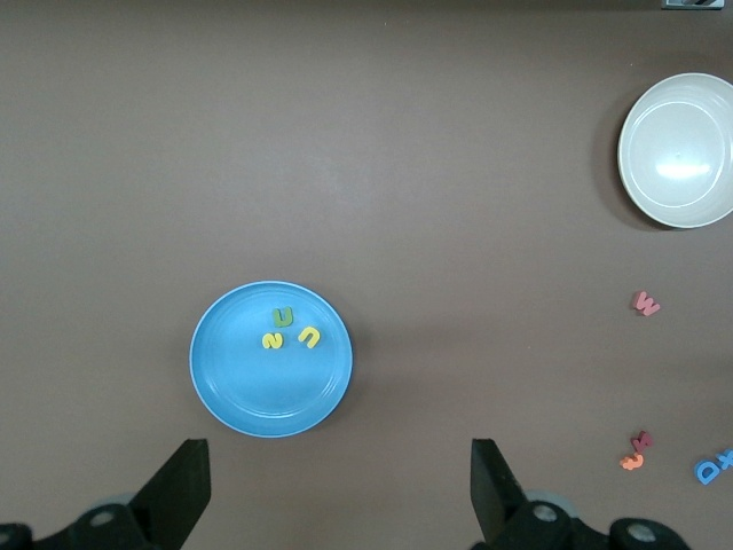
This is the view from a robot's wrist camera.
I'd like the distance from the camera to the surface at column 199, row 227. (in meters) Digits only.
0.550
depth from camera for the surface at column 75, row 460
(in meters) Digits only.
0.560
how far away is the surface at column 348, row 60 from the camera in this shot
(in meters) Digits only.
0.550
